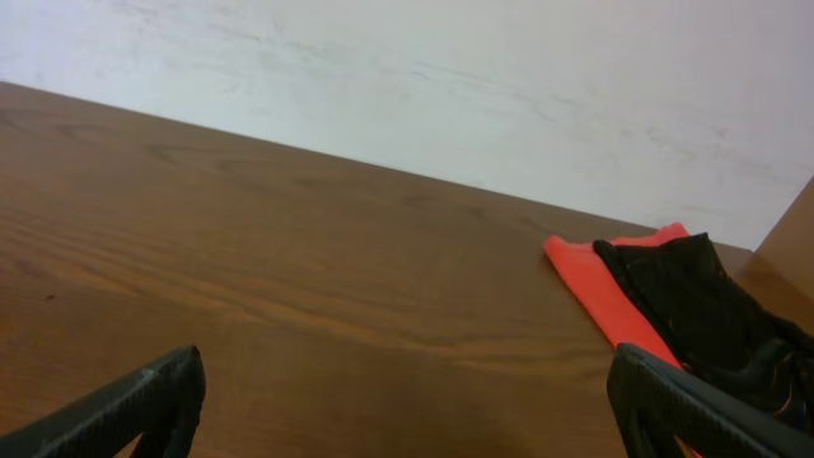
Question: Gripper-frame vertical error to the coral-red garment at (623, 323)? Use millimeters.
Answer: Down by 182 mm.

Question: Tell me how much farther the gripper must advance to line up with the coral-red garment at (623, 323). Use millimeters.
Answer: 257 mm.

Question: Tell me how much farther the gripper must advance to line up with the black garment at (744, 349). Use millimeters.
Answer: 225 mm.

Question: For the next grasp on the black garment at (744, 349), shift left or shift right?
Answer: Right.

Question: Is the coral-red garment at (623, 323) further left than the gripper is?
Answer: No.

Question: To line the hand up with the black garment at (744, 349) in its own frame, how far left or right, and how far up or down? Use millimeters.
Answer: Right by 311 mm, then down by 186 mm.

